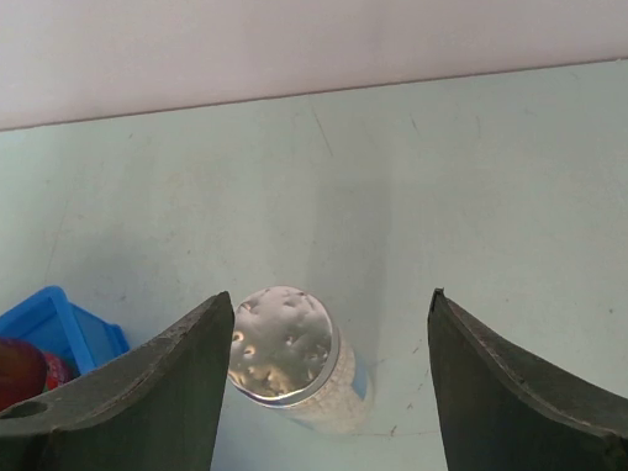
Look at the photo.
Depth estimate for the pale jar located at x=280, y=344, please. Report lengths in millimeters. 253 millimeters
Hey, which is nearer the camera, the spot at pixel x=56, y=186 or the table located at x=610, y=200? the table located at x=610, y=200
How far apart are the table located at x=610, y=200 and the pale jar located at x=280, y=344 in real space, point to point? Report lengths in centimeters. 29.9 centimeters
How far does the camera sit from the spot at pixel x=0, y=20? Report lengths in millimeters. 460 millimeters
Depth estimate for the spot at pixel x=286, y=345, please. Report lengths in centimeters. 25.2 centimeters
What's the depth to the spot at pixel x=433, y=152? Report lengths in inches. 18.0 inches
